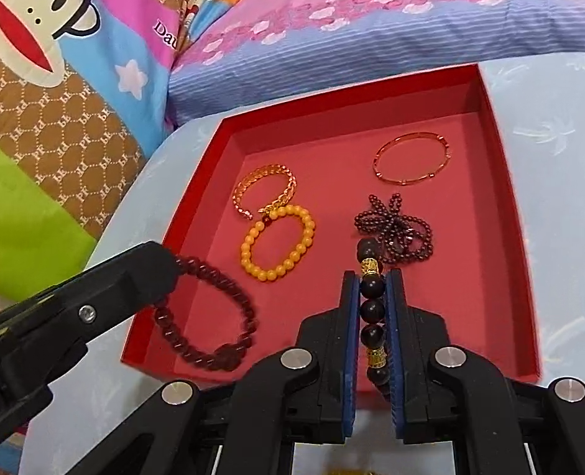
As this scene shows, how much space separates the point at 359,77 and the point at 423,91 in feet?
0.533

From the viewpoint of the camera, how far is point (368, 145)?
31.7 cm

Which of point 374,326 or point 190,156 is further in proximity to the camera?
point 190,156

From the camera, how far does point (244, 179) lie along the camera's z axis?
1.150 feet

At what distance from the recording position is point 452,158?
0.882 feet

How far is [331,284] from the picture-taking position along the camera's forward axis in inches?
10.03

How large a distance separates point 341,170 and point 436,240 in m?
0.110

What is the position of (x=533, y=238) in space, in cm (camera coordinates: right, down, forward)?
(14.6, 0.4, 20.4)

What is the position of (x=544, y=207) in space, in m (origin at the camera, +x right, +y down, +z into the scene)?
(0.161, -0.016, 0.210)

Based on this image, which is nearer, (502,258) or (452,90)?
(502,258)

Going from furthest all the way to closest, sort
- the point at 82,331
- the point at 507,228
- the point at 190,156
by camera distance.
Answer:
the point at 190,156
the point at 507,228
the point at 82,331

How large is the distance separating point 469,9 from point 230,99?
0.340 m

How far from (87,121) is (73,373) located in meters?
0.294

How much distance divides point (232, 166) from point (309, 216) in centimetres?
11.4

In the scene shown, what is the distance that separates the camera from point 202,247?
321 mm

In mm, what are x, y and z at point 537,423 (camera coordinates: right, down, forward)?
(47, 40, 61)

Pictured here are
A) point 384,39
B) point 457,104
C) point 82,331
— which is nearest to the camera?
point 82,331

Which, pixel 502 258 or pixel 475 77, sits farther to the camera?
pixel 475 77

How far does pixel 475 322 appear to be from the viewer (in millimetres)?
193

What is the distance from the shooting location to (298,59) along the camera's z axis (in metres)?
0.438

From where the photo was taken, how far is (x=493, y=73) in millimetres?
305

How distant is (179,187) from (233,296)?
0.185m

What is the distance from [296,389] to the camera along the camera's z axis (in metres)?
0.078
